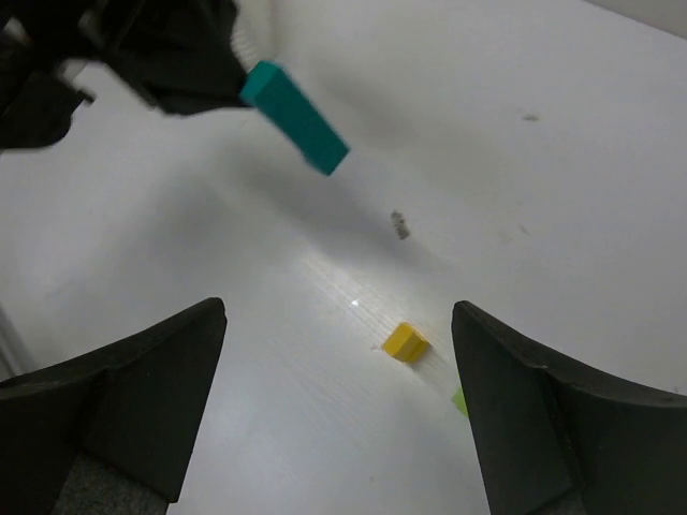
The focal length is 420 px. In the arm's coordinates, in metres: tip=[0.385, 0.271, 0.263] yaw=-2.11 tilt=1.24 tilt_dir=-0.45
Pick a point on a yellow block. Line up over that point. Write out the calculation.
Yellow block: at (406, 343)
Spot straight below the gripper: (415, 370)
Offset right in the picture ≈ -0.004 m
Offset up in the picture ≈ 0.019 m
Picture right, in the arm's axes = (cos(yaw), sin(yaw)) = (cos(-2.11), sin(-2.11)) = (-0.513, -0.858)
Picture up, in the arm's axes = (-sin(yaw), cos(yaw)) = (0.858, -0.513)
Move = offset right * picture right + offset up * picture up = -0.004 * (-0.513, -0.858) + 0.019 * (0.858, -0.513) = (0.018, -0.006) m
Goal = tip + move = (0.385, 0.271) + (0.018, -0.006) = (0.403, 0.265) m
Length of the move = sqrt(0.018^2 + (-0.006)^2) = 0.019 m
Lined up to begin with (within 0.02 m)? 0.019 < 0.02, so yes
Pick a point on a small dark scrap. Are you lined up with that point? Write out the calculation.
Small dark scrap: at (397, 217)
Spot straight below the gripper: (415, 370)
Offset right in the picture ≈ -0.011 m
Offset up in the picture ≈ 0.147 m
Picture right, in the arm's axes = (cos(yaw), sin(yaw)) = (cos(-2.11), sin(-2.11)) = (-0.513, -0.858)
Picture up, in the arm's axes = (-sin(yaw), cos(yaw)) = (0.858, -0.513)
Move = offset right * picture right + offset up * picture up = -0.011 * (-0.513, -0.858) + 0.147 * (0.858, -0.513) = (0.132, -0.066) m
Goal = tip + move = (0.385, 0.271) + (0.132, -0.066) = (0.517, 0.205) m
Length of the move = sqrt(0.132^2 + (-0.066)^2) = 0.148 m
Lined up (within 0.02 m)? 0.148 >= 0.02, so no
